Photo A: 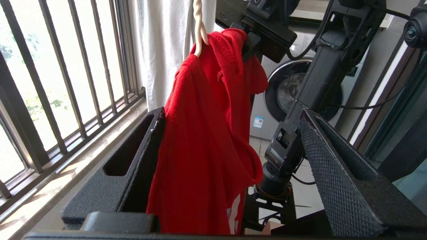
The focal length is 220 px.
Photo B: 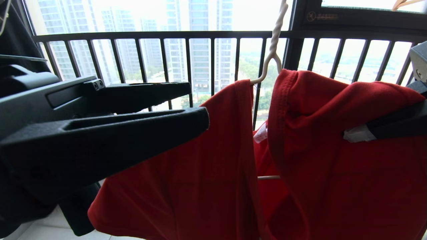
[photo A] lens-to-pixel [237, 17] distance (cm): 31.8
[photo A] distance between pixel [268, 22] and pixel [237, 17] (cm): 4.5
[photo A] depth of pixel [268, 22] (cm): 30.9
